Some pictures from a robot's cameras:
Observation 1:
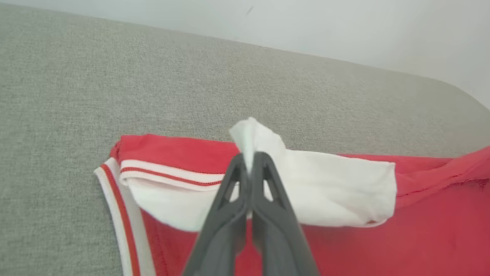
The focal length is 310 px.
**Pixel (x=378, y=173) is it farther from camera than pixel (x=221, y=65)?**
Nope.

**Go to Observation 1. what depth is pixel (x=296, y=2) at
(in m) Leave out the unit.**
0.569

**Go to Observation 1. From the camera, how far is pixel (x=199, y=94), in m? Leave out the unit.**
0.270

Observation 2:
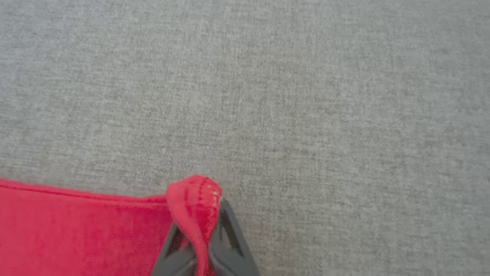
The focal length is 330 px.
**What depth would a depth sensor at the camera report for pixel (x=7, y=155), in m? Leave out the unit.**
0.110

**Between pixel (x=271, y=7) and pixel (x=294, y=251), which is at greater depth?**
pixel (x=271, y=7)

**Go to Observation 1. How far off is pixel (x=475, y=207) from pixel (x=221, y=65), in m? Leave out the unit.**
0.293

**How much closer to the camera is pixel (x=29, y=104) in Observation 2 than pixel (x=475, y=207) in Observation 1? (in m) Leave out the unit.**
0.154

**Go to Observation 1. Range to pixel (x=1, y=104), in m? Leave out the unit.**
0.192

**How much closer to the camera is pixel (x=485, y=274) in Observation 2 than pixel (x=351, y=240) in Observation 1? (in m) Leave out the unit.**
0.105

